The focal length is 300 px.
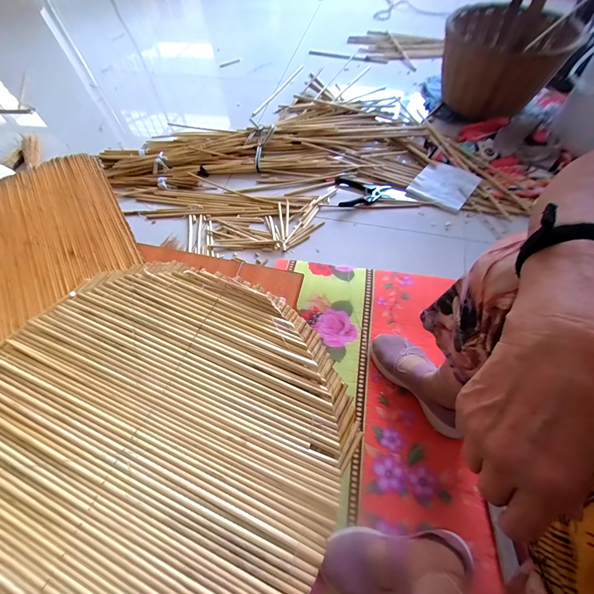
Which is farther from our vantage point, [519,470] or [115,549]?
[115,549]

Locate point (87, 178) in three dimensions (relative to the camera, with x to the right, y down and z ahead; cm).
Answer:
(-51.5, -29.0, 73.6)

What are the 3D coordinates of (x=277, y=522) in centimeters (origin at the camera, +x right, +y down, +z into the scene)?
(-2.5, 29.0, 38.5)

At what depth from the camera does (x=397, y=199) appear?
1.05 m

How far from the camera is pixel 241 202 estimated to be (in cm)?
101.5

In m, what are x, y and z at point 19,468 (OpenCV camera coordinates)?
(-0.381, 0.236, 0.412)

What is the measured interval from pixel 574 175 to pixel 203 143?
113.2cm

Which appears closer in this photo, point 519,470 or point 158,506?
point 519,470

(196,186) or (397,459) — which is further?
(196,186)

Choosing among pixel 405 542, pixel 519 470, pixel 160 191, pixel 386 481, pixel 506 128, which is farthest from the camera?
pixel 506 128

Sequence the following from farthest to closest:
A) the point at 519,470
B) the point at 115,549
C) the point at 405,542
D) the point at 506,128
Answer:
the point at 506,128 → the point at 405,542 → the point at 115,549 → the point at 519,470

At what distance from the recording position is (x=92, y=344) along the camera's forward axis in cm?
49.3

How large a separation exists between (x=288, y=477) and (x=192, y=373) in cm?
20.8

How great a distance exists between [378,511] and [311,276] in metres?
0.56

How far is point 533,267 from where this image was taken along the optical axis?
228mm

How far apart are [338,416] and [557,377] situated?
0.32m

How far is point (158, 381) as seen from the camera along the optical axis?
46.7cm

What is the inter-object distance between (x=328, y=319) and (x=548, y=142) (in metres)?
1.20

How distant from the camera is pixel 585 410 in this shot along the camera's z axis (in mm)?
170

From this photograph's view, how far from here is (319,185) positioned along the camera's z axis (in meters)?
1.07

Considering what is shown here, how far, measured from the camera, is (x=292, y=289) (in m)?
0.58

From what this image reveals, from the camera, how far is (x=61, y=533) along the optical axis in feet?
1.24

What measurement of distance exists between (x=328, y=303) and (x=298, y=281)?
23.5 cm
